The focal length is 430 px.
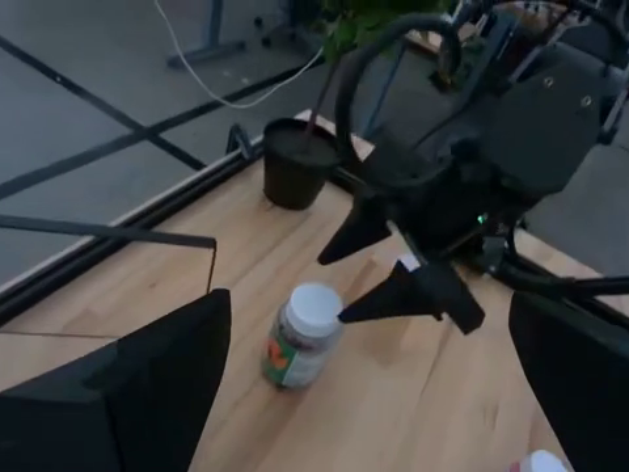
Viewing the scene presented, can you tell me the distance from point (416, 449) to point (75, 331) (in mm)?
366

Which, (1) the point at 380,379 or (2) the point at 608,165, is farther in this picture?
(2) the point at 608,165

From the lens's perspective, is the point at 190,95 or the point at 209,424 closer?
the point at 209,424

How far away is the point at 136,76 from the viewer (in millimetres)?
2434

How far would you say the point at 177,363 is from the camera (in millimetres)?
78

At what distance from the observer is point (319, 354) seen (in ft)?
1.31

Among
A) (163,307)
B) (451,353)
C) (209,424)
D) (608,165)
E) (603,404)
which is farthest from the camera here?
(608,165)

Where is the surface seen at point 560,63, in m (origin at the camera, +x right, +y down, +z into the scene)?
(0.147, -0.103, 0.245)

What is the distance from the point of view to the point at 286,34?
3423 mm

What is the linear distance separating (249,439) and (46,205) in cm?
157.7

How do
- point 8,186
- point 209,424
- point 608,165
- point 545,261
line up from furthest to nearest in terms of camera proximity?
1. point 608,165
2. point 8,186
3. point 545,261
4. point 209,424

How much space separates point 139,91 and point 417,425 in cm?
237.3

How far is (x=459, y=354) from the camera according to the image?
21.36 inches

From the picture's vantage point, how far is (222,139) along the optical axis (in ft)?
7.37

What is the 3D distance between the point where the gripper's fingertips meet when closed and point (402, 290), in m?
0.21

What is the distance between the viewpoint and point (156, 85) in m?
2.43

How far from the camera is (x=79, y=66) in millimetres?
2339

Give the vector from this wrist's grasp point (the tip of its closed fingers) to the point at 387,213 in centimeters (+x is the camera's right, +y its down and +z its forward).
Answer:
(4.7, -4.0, 25.6)

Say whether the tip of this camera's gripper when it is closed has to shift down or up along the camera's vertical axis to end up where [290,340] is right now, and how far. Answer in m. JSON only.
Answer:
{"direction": "down", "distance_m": 0.075}

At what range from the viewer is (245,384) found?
437 mm

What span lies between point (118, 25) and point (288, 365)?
10.091 ft

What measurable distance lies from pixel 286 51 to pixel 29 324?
3.23 metres

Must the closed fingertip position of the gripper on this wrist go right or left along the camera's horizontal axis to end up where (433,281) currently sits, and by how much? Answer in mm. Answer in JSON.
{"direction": "right", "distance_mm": 66}

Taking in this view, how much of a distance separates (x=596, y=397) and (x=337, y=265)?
524 mm

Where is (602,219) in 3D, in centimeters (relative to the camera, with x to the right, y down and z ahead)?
(194.2, -11.1, 273.7)

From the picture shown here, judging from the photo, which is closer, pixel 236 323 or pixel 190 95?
pixel 236 323

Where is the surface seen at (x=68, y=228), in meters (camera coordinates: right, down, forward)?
(-0.163, -0.005, 0.291)
